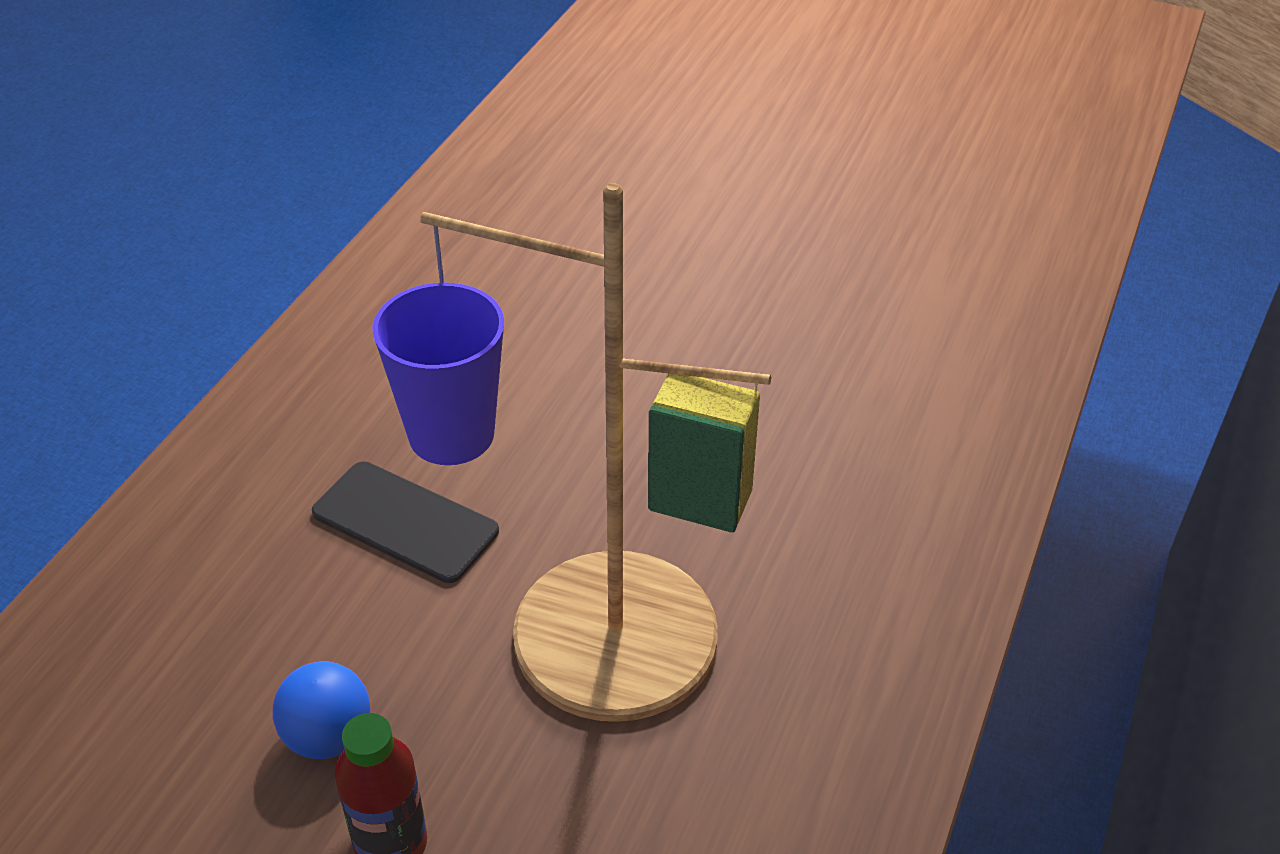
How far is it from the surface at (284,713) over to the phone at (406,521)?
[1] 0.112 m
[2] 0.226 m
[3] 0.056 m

2

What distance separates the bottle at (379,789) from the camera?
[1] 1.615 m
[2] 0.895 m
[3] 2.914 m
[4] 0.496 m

2

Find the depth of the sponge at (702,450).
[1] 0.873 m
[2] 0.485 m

1

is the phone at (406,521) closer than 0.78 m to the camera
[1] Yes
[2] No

2

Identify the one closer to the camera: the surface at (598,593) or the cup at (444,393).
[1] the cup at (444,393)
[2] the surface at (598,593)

1

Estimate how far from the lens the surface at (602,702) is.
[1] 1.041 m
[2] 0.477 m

1

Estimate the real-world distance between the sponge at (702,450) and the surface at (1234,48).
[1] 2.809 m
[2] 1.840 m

1

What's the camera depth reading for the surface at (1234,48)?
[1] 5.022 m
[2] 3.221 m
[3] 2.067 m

2

